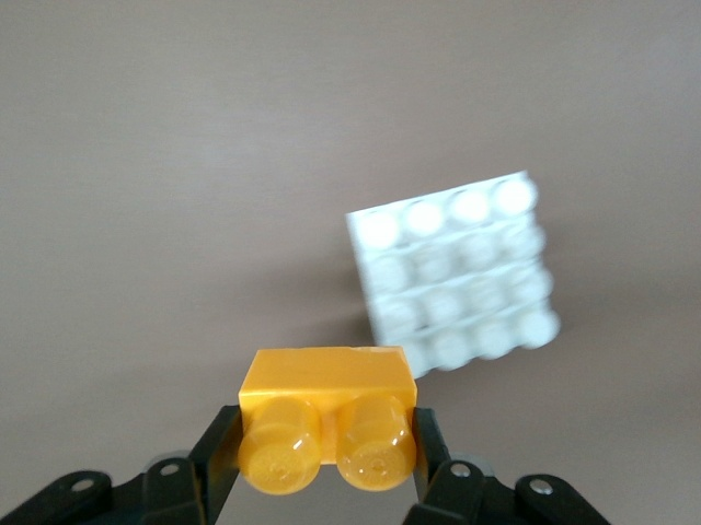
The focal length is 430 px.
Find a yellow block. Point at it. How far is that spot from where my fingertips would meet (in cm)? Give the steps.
Where the fingertips would meet: pixel (327, 427), depth: about 16.4 cm
Yellow block: pixel (324, 405), depth: about 14.6 cm
Ahead = object depth - fingertip depth = 14.6 - 16.4 = -1.8 cm
Right of the fingertips: about 0.0 cm
Down from the fingertips: about -1.4 cm
Straight-line distance = sqrt(ahead^2 + right^2 + down^2) = sqrt((-1.8)^2 + 0.0^2 + (-1.4)^2) = 2.3 cm
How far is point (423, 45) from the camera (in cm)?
28.9
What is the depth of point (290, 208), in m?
0.299
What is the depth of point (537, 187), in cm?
31.3
